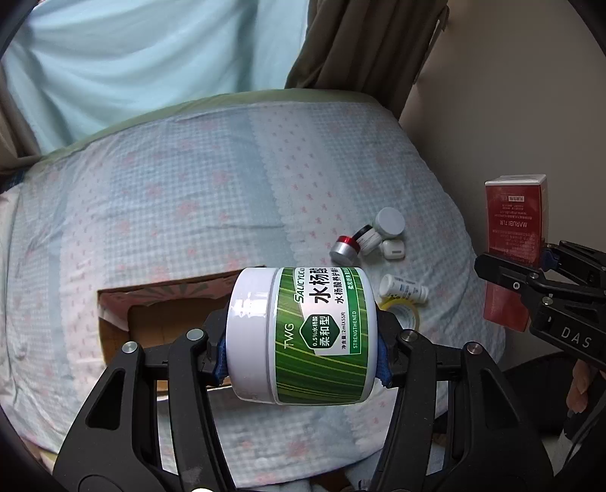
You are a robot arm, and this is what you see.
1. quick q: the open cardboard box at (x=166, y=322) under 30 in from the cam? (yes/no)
yes
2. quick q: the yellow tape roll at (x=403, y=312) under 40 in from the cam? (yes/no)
yes
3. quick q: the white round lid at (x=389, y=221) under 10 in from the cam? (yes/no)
no
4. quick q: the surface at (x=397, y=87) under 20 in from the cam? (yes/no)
no
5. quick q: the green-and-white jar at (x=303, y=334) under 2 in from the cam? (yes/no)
no
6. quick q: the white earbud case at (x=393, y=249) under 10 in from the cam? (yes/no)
no
